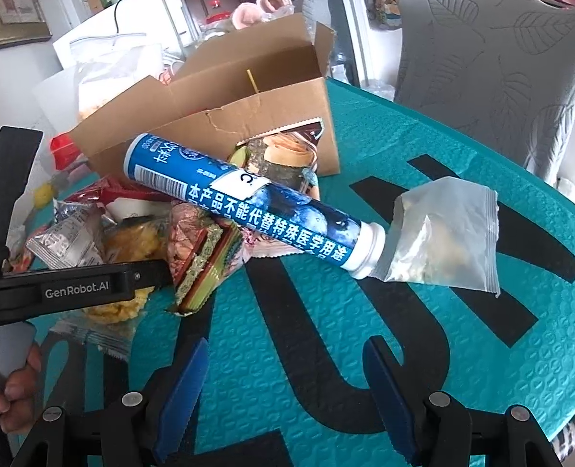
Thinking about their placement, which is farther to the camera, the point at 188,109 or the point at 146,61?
the point at 146,61

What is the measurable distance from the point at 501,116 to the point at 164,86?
525 mm

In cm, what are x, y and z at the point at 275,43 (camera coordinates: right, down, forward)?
(-1.9, -29.7, 39.2)

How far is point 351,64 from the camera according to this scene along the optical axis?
1883mm

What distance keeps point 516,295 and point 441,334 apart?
0.051 meters

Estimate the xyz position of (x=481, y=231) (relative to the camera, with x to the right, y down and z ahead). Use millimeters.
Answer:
(101, -3, 131)

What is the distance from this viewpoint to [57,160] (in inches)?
18.28

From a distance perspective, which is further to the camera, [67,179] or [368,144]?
[67,179]

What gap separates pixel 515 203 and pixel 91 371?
0.334 meters

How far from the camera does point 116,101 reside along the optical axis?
0.306 metres

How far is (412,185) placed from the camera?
21.8 cm

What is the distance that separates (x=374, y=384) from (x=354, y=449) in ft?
0.125

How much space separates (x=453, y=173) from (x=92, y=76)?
0.712m

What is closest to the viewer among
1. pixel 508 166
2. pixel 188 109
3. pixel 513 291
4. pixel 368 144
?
pixel 513 291

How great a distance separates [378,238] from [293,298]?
0.199 feet

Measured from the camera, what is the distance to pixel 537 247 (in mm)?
137

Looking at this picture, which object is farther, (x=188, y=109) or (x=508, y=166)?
(x=188, y=109)

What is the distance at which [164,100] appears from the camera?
1.304 feet

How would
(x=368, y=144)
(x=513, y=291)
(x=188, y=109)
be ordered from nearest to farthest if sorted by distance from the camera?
(x=513, y=291)
(x=368, y=144)
(x=188, y=109)

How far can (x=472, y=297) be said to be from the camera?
0.136m

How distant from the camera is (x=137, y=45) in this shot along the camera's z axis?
0.498m

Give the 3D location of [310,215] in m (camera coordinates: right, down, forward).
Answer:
(0.012, -0.009, 0.149)

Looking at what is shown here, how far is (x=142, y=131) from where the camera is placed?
339 millimetres
